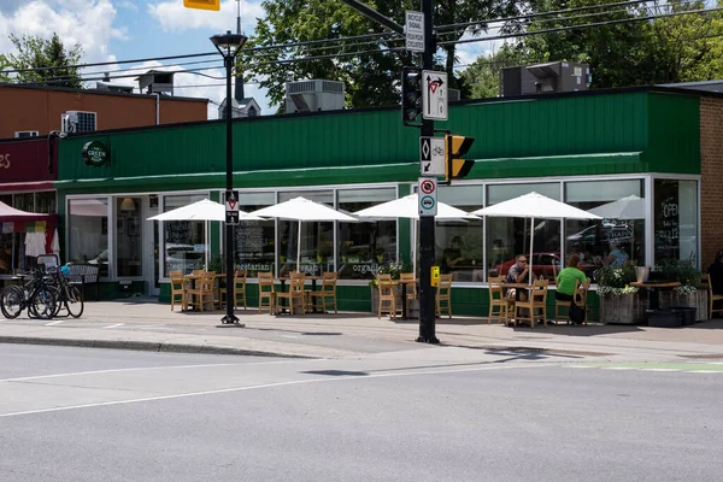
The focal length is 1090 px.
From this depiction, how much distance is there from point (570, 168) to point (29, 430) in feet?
48.1

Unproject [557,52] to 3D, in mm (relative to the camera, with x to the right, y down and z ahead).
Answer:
(8427, -8116, 47000)

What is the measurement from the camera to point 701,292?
2192 cm

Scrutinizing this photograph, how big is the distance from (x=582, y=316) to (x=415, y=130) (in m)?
6.28

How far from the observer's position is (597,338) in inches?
765

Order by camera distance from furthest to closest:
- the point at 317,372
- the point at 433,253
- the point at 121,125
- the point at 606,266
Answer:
the point at 121,125
the point at 606,266
the point at 433,253
the point at 317,372

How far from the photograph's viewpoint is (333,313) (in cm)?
2531

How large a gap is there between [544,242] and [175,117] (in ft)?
88.0

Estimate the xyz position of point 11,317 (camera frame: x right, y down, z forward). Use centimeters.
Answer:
(-785, 172, 2450)

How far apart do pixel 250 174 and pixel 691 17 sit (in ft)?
115

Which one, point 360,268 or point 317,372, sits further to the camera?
point 360,268

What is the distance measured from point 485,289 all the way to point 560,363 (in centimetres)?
751

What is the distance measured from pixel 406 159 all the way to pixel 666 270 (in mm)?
6564

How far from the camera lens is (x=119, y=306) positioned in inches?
1117

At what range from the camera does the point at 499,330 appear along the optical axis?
21016 millimetres

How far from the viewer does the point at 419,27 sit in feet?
60.8

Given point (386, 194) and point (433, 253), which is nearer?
point (433, 253)

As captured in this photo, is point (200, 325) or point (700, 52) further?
point (700, 52)

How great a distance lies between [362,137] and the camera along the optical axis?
25.8m

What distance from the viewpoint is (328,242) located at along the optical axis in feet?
86.3

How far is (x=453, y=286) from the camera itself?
79.6 feet

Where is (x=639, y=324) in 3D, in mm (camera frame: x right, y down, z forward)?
(5492, 1656, 21594)

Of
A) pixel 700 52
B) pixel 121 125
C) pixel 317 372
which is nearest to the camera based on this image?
pixel 317 372
